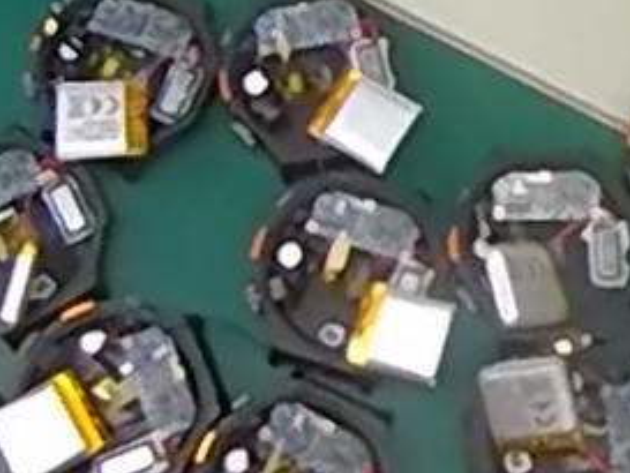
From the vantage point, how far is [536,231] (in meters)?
0.379

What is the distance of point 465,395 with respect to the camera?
369mm

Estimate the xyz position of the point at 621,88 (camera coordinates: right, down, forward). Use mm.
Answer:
(83, -40, 383)

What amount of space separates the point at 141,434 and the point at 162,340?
24 millimetres

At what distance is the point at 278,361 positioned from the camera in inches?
14.70

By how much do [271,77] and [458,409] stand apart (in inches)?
4.00

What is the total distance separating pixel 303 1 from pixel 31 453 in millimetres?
138

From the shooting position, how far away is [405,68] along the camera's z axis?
392mm

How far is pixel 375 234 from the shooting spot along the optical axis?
14.82 inches

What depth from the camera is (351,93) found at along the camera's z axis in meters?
0.379

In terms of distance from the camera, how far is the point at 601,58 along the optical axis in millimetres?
385

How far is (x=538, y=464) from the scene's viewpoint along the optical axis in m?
0.365

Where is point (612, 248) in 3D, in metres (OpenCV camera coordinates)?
(0.078, 0.003, 0.376)

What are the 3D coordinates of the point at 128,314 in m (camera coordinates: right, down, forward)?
(-0.047, 0.020, 0.373)

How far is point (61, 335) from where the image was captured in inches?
14.69

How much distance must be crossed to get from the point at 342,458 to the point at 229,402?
0.103 ft

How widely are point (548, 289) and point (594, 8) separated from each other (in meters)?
0.081
